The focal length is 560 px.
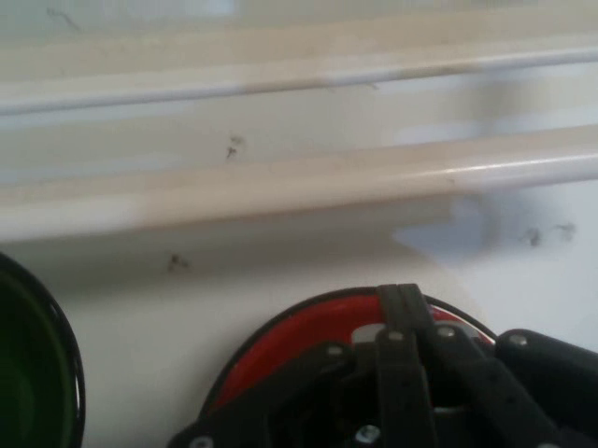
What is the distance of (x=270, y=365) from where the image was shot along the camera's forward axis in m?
0.247

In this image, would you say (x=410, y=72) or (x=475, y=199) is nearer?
(x=410, y=72)

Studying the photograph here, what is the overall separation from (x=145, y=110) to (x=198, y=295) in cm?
11.5

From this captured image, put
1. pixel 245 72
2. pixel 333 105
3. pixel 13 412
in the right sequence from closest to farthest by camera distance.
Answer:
pixel 245 72, pixel 13 412, pixel 333 105

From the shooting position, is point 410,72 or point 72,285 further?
point 72,285

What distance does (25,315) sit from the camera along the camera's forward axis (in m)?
0.257

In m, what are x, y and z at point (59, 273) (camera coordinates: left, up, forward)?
(0.129, -0.027, 0.306)

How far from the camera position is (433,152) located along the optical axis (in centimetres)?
21.2

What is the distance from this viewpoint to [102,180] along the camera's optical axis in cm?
20.6

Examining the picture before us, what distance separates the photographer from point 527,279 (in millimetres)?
319

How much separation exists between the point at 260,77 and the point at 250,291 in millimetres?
157

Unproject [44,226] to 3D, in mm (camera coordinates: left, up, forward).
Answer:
(88, -1, 196)

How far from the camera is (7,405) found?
0.282 m

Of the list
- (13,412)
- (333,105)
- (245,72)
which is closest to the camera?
(245,72)

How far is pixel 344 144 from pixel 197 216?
15.3cm

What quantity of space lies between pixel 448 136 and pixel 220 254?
0.153 m

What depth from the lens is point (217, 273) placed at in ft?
1.018

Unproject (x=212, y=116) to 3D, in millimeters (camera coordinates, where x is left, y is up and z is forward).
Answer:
(52, 64, 336)

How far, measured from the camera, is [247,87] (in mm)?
177

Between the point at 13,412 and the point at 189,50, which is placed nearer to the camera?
the point at 189,50

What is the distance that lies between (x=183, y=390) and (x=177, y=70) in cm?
17.9

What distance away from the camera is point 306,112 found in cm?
34.0

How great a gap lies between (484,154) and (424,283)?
0.398ft
